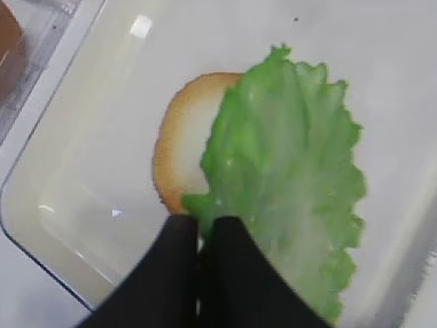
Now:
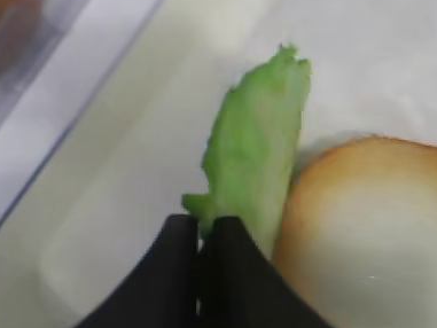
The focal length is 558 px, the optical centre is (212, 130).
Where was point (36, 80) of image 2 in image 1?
[27, 99]
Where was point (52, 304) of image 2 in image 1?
[43, 223]
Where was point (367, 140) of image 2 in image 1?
[196, 73]
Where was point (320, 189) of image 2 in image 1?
[175, 104]
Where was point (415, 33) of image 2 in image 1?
[223, 20]
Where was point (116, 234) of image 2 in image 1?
[78, 171]
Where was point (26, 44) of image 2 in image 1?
[20, 76]
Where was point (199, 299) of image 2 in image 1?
on the gripper
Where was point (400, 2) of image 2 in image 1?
[214, 7]
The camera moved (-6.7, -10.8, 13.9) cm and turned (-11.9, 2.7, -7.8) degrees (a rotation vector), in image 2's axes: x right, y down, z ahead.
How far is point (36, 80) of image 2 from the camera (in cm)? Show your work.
In image 1: (27, 99)
Lens distortion: small
Without the rotation = (27, 99) rotated by (11.9, -2.7, 7.8) degrees = (4, -50)
Shift in y = -50 - 80 = -130 px
Pixels from centre = -50 - 130 = -180 px
Depth = (focal length * move down - pixels from centre * move ahead) / shift = (558 * (-10.8) - (-180) * 13.9) / (-130) = (-6026.4 - (-2502)) / (-130) = -3524.4 / (-130) = 27.1 cm
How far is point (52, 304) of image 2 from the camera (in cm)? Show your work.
In image 1: (43, 223)
Lens distortion: small
Without the rotation = (43, 223) rotated by (11.9, -2.7, 7.8) degrees = (12, 81)
Shift in y = 81 - 304 = -223 px
Pixels from centre = 81 - 130 = -49 px
Depth = (focal length * move down - pixels from centre * move ahead) / shift = (558 * (-10.8) - (-49) * 13.9) / (-223) = (-6026.4 - (-681.1)) / (-223) = -5345.3 / (-223) = 24.0 cm
